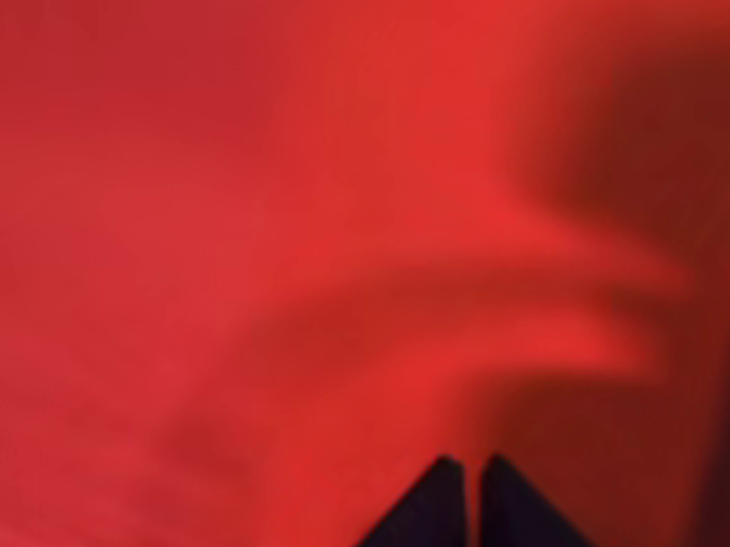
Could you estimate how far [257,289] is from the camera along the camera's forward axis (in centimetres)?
19.1

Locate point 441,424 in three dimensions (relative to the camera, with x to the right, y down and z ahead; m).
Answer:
(0.011, 0.022, 0.186)

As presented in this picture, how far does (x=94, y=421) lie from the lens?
19.4 cm

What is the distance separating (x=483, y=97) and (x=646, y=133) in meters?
0.025

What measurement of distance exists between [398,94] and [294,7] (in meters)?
0.021

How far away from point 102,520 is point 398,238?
2.36 inches

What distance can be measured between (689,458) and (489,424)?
0.029m

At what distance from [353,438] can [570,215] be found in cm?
4.5

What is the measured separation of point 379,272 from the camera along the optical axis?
7.43 inches

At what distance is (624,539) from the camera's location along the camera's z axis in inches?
7.07

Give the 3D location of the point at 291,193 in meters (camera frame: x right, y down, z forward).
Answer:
(-0.011, -0.012, 0.192)

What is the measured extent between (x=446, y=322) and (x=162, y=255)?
0.044m

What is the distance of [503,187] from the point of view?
18.7 centimetres

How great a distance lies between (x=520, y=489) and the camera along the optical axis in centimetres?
12.1

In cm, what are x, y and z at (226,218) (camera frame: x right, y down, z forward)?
(-2.1, -0.8, 19.3)

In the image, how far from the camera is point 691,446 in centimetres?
17.9

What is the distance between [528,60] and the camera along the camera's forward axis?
0.187m

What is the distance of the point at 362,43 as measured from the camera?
0.628 ft
